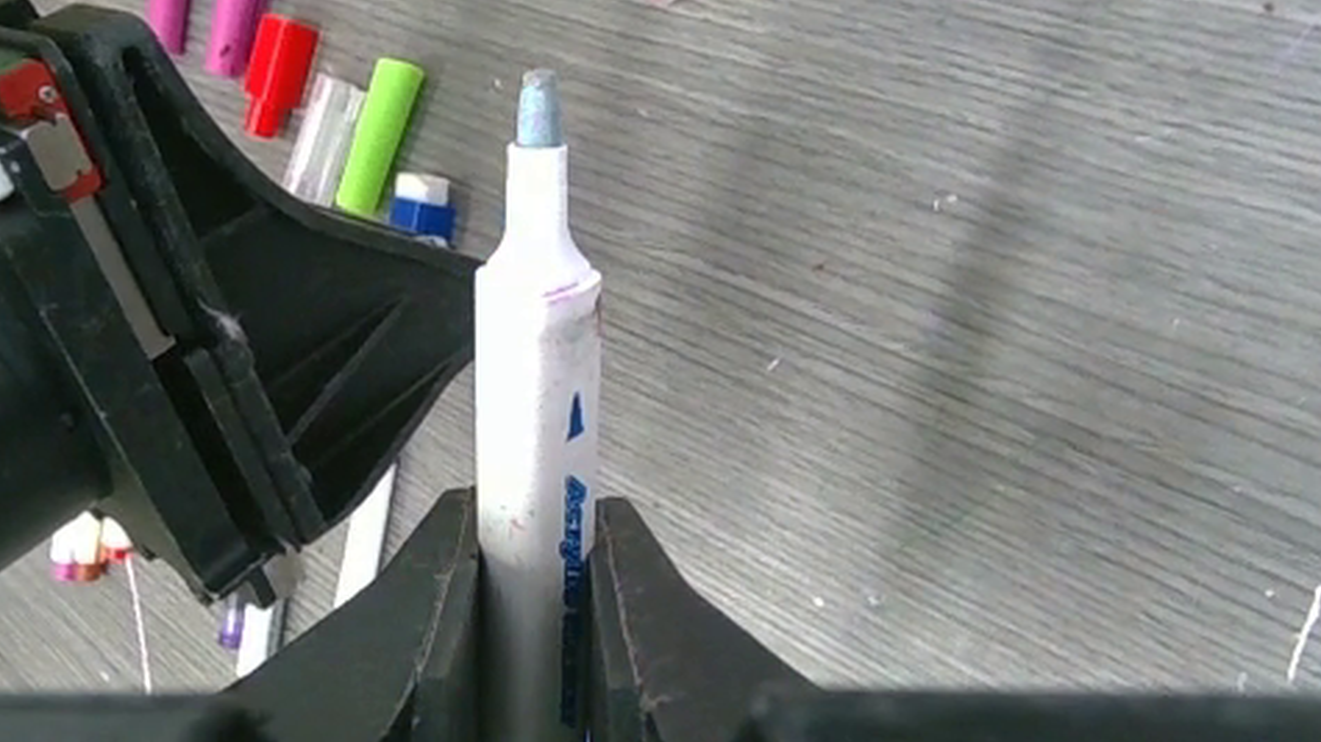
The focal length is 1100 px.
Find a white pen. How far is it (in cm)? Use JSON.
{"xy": [540, 340], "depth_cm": 10.4}
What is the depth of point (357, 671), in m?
0.085
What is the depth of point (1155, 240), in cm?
19.3
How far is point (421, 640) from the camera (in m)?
0.092
